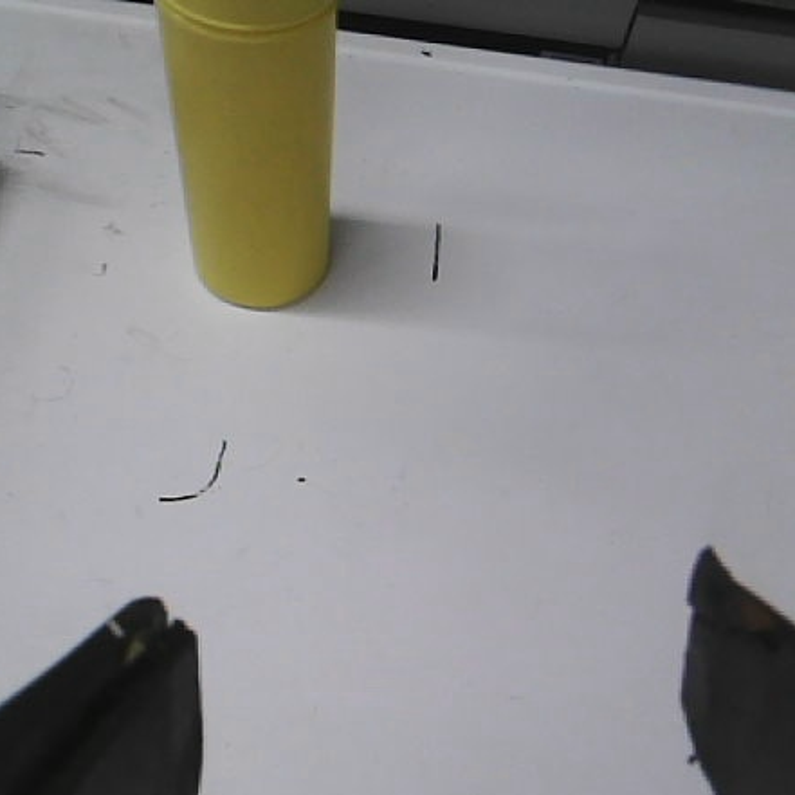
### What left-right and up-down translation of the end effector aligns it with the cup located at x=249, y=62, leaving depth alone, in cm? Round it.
left 6 cm, up 8 cm

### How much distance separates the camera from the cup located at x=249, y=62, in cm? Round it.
around 30 cm

